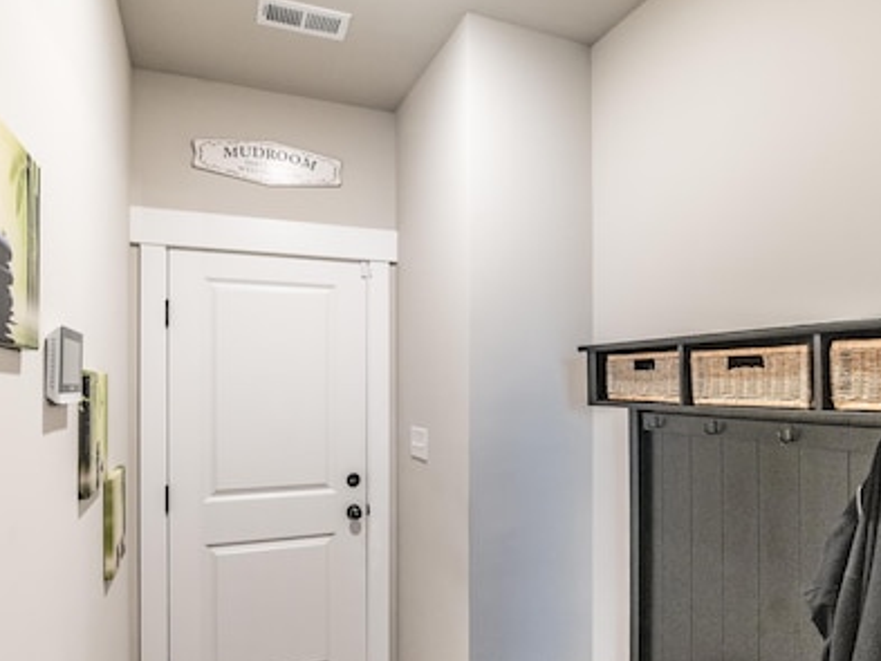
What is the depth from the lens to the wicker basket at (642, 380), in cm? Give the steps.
Opposite edges: (604, 376), (681, 376)
True span across the view ≈ 22.9 cm
Apparent span = 681 - 604 = 77 px
Focal length ≈ 590 px
Distance from the camera = focal length · true span / apparent span = 590 · 22.9 / 77 = 175.5 cm
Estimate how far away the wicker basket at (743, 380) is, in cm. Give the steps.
Opposite edges: (690, 379), (812, 376)
True span across the view ≈ 29.1 cm
Apparent span = √((812 - 690)² + (379 - 376)²) = 122 px
Distance from the camera = focal length · true span / apparent span = 590 · 29.1 / 122 = 140.7 cm
